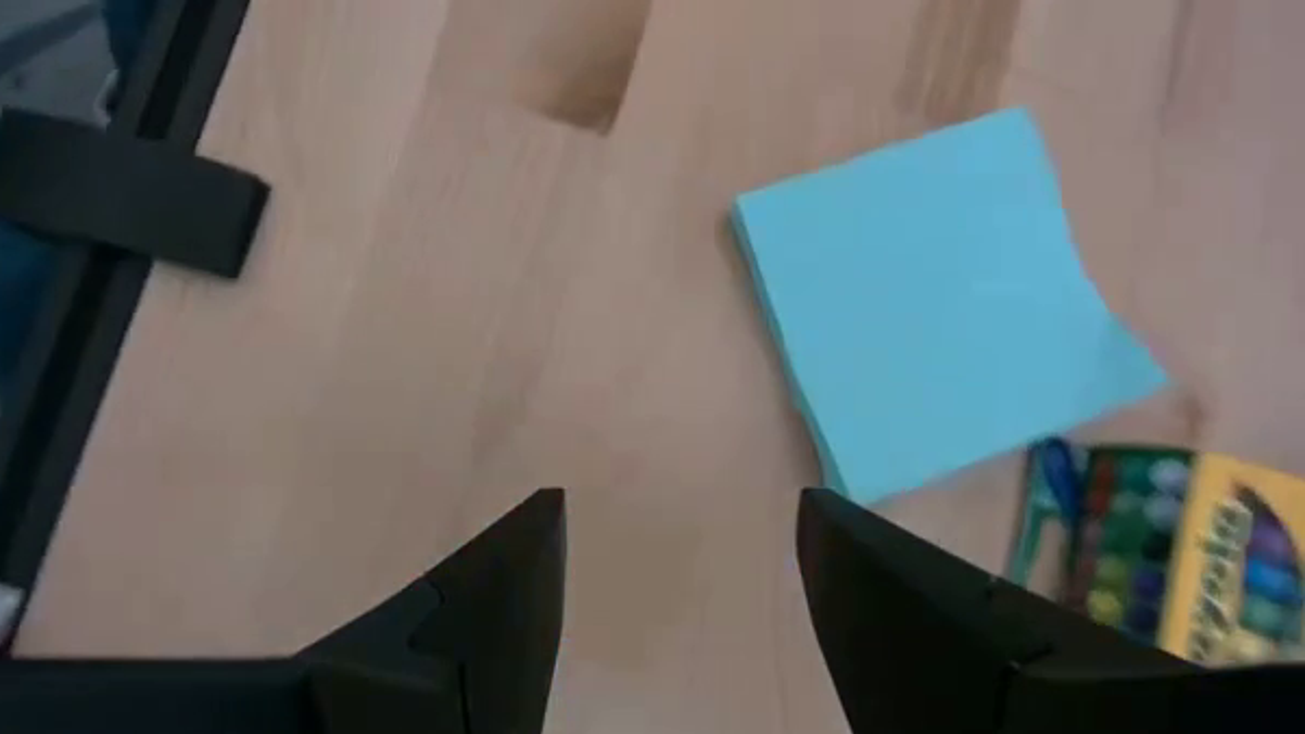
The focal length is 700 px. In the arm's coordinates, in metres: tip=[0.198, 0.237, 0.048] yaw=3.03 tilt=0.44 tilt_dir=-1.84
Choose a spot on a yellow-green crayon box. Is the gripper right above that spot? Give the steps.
Yellow-green crayon box: pixel (1230, 626)
Spot straight below the gripper: (642, 490)
Error right in the picture ≈ 0.122 m
Error up in the picture ≈ -0.027 m
Picture right, in the arm's axes = (cos(yaw), sin(yaw)) = (cos(3.03), sin(3.03)) = (-0.994, 0.111)
Picture up, in the arm's axes = (-sin(yaw), cos(yaw)) = (-0.111, -0.994)
Move = error right × picture right + error up × picture up = 0.122 × (-0.994, 0.111) + (-0.027) × (-0.111, -0.994) = (-0.118, 0.040) m
Target = tip + move = (0.198, 0.237) + (-0.118, 0.040) = (0.080, 0.277) m
Distance to move = √((-0.118)² + 0.040²) = 0.125 m
Lined up (within 0.02 m)? 0.125 ≥ 0.02, so no
